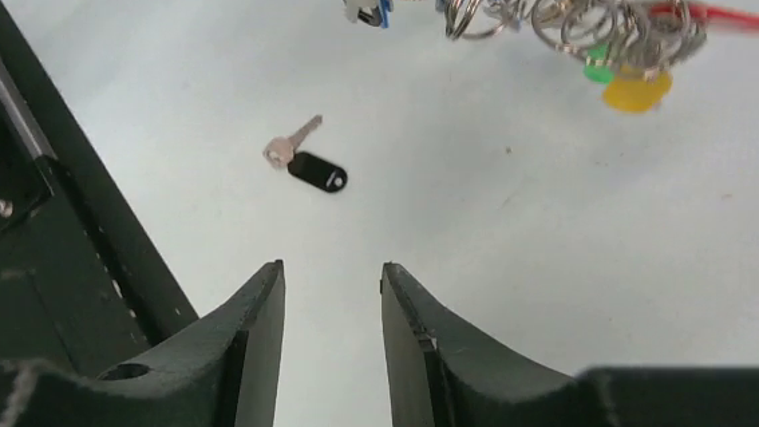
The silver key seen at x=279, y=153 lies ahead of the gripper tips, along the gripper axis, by 21 cm.
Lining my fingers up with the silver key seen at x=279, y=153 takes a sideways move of 4 cm left.
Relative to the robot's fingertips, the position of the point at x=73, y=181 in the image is higher.
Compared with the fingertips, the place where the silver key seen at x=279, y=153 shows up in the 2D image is higher.
